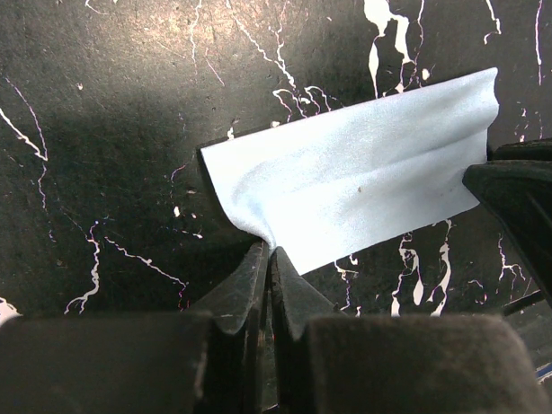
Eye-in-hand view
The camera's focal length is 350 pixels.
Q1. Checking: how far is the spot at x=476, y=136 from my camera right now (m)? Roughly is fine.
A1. About 0.17 meters.

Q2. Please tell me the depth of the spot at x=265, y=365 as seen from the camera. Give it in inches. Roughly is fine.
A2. About 7 inches.

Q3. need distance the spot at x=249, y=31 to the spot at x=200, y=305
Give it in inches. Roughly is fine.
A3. About 4 inches.

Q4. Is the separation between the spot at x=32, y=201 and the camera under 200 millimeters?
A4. Yes.

